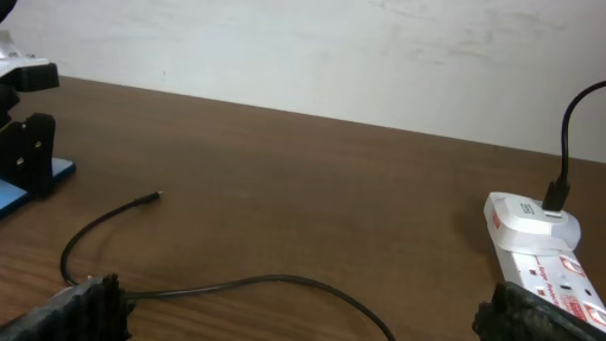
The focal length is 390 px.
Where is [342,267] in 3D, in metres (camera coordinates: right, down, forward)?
(0.035, 0.086, 0.345)

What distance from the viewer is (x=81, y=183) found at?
1.372ft

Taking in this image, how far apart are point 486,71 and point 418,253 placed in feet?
1.070

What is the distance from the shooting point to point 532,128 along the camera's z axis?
1.888ft

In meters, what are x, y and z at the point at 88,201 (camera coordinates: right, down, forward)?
(-0.217, 0.031, 0.393)

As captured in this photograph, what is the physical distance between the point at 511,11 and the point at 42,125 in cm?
56.2

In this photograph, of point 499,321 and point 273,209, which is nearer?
point 499,321

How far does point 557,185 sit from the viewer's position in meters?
0.334

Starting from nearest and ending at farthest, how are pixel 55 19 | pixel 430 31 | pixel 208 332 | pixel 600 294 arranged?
pixel 208 332 → pixel 600 294 → pixel 430 31 → pixel 55 19

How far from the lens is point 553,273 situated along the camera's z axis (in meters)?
0.321

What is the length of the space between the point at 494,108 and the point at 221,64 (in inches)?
17.00

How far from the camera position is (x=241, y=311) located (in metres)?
0.296

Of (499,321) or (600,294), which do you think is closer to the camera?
(499,321)

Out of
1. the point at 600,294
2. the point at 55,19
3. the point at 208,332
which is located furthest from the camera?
the point at 55,19

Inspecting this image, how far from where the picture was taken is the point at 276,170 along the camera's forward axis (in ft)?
1.561

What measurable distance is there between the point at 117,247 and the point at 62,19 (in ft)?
1.634

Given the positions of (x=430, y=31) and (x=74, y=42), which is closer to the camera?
(x=430, y=31)

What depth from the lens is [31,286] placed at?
29.8 centimetres

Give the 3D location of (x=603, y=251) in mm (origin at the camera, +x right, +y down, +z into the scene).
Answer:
(312, 84, 397)

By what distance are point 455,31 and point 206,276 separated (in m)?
0.458

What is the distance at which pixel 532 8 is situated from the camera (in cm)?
49.8

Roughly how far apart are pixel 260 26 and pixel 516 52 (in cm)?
37.1

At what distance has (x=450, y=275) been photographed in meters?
0.348
